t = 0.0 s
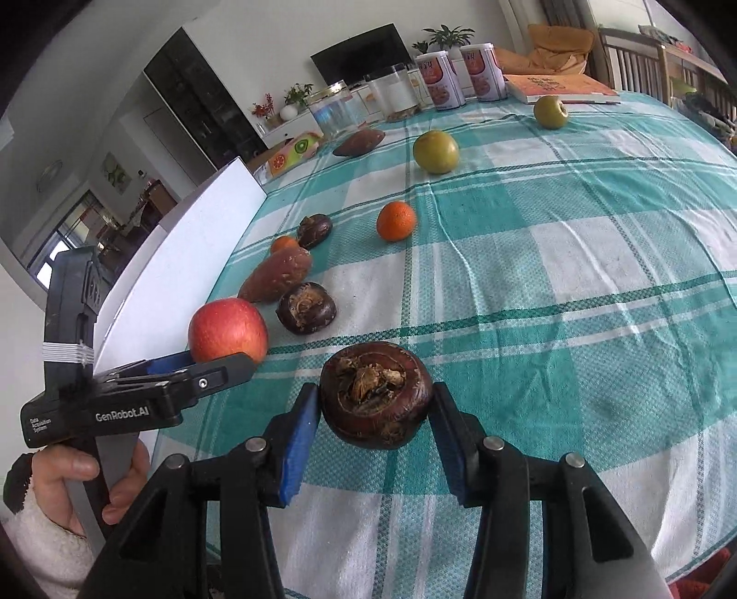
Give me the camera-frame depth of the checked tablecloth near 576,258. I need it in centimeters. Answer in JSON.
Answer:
{"result_cm": 15.3}
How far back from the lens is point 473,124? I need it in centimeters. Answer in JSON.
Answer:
{"result_cm": 33.3}
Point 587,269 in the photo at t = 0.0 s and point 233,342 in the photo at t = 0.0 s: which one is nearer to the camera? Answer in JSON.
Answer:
{"result": "point 587,269 in the photo at t = 0.0 s"}
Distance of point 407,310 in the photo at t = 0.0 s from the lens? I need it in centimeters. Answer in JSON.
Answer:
{"result_cm": 18.5}
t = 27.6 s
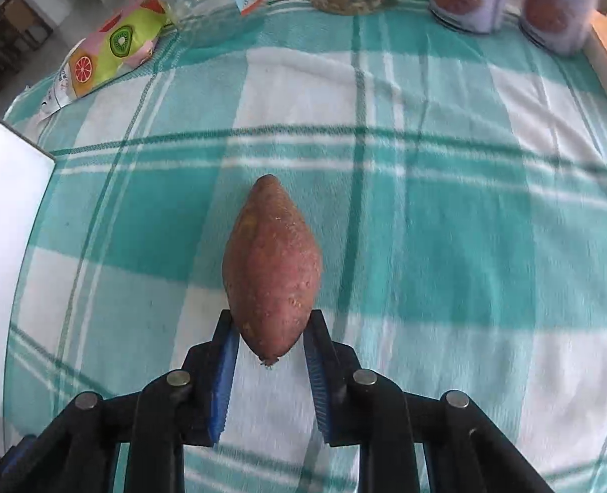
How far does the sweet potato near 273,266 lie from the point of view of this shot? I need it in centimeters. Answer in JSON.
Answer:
{"result_cm": 11.5}
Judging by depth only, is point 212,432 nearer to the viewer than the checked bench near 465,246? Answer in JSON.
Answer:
{"result": true}
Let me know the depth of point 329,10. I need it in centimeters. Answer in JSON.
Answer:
{"result_cm": 20.1}
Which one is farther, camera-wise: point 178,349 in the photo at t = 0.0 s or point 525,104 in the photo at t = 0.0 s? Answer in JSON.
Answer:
{"result": "point 525,104 in the photo at t = 0.0 s"}
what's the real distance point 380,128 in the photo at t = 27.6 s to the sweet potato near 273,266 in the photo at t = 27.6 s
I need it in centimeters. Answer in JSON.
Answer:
{"result_cm": 10.8}
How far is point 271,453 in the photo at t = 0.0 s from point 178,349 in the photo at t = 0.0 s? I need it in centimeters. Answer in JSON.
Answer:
{"result_cm": 29.2}
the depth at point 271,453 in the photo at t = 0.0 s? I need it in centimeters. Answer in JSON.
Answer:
{"result_cm": 7.2}
